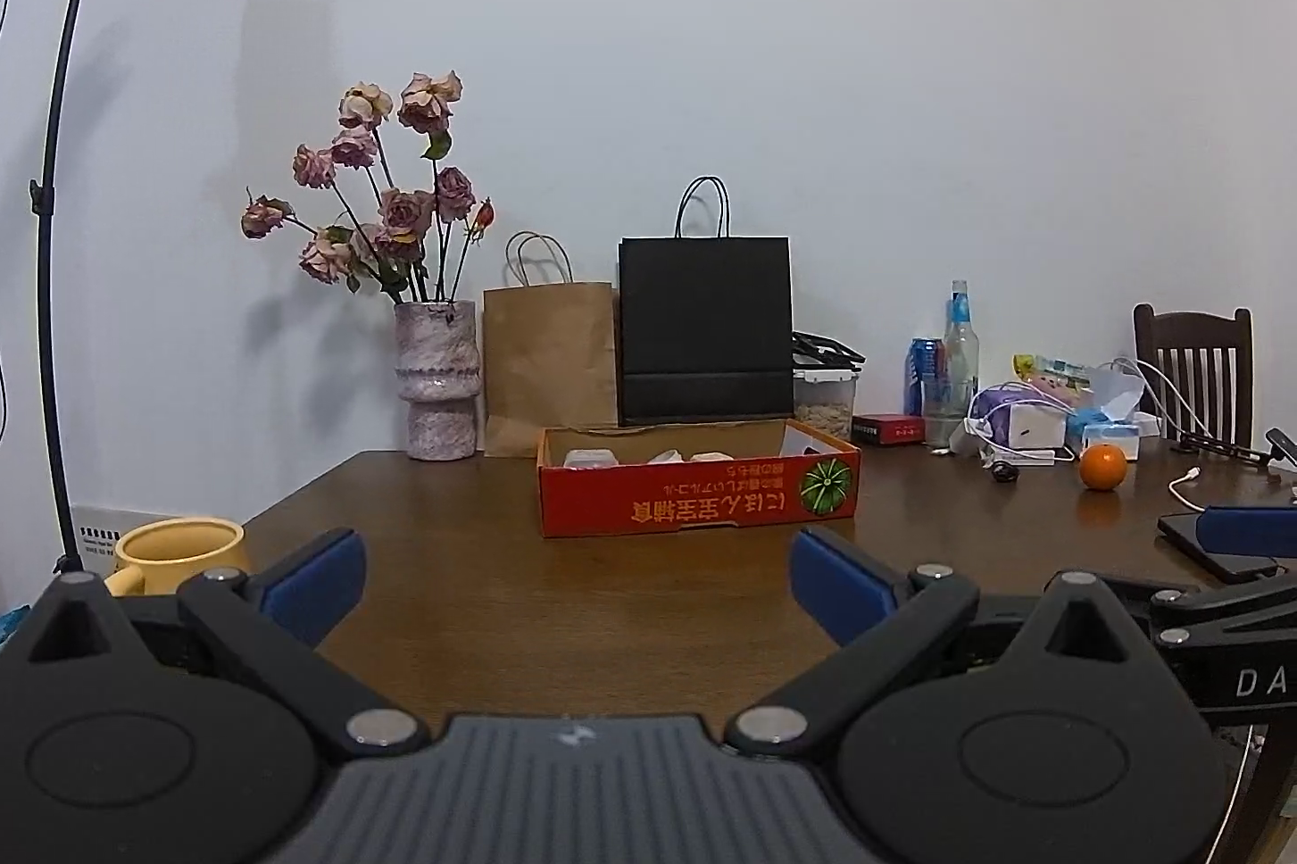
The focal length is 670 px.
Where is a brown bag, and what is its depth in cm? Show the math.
Location: (550, 363)
Edges: (483, 345), (614, 343)
Apparent size = √((614 - 483)² + (345 - 343)²) = 131 px
True size ≈ 20.7 cm
Depth = focal length × true size / apparent size = 670 × 20.7 / 131 = 105.9 cm
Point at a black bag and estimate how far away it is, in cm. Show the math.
Location: (704, 307)
Edges: (618, 301), (790, 299)
Apparent size = √((790 - 618)² + (301 - 299)²) = 172 px
True size ≈ 25.5 cm
Depth = focal length × true size / apparent size = 670 × 25.5 / 172 = 99.3 cm
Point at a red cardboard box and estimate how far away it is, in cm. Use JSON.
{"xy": [788, 472], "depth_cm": 63.3}
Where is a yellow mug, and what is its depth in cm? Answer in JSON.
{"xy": [188, 540], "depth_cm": 41.2}
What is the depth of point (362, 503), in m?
0.756
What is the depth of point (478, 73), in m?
1.045
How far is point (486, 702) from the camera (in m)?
0.346
